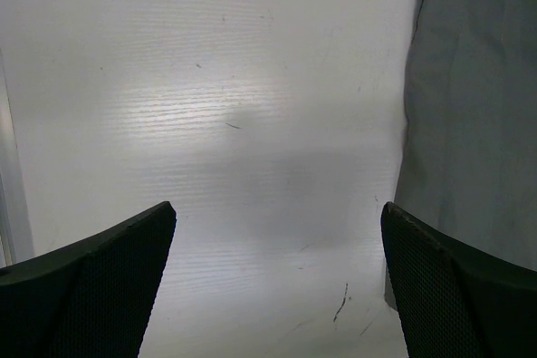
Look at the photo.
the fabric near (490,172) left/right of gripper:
right
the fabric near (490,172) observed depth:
13 inches
